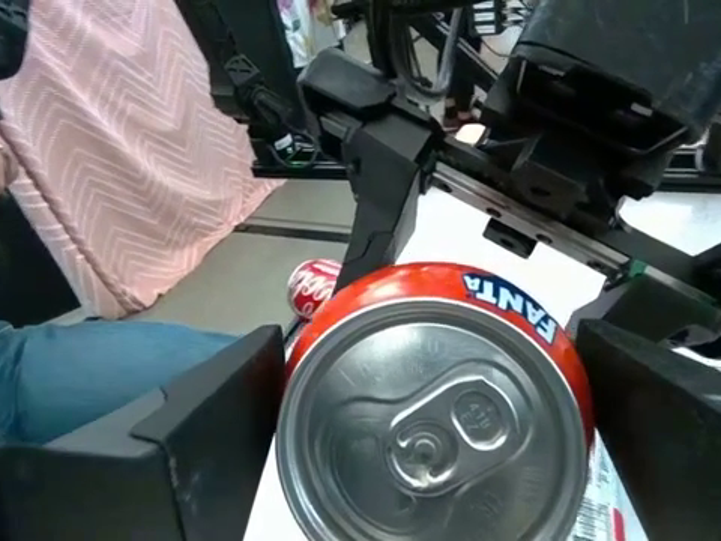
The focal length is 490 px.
What depth does the camera see point (x=488, y=202) at? Use millimetres. Return JSON.
Answer:
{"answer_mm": 174}
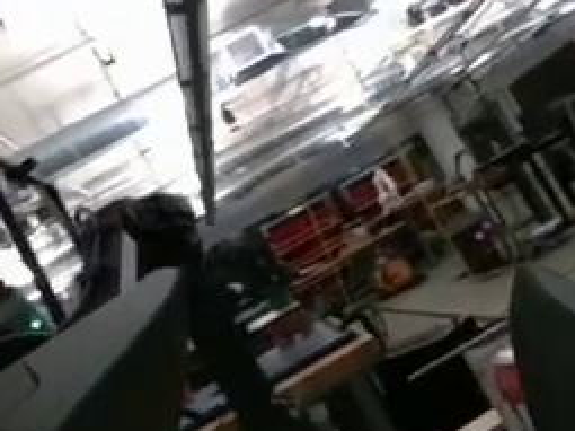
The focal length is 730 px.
What depth does the camera see point (x=483, y=260) at? Use millimetres. Return JSON.
Answer:
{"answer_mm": 4740}
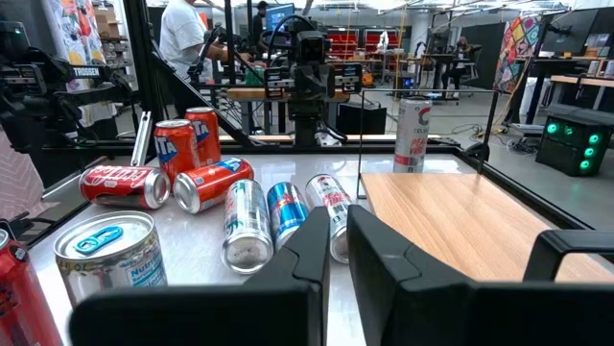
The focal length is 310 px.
What depth does the camera see point (x=537, y=69) at? Use millimetres. Return JSON.
Answer:
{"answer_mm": 3362}
